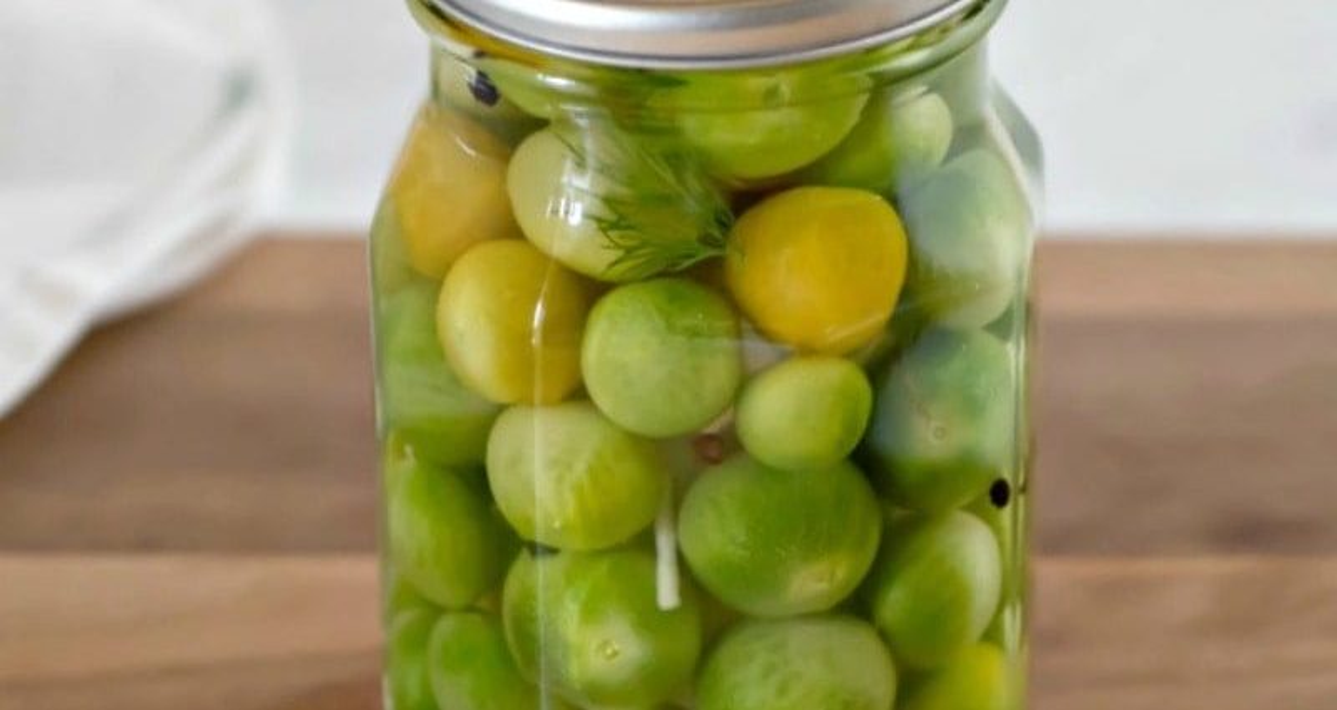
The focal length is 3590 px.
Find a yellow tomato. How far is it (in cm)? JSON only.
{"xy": [819, 266], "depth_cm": 45.1}
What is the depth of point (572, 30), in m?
0.445
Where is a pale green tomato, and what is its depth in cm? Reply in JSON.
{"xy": [615, 199], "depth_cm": 45.9}
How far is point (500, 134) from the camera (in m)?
0.475
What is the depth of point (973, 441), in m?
0.475
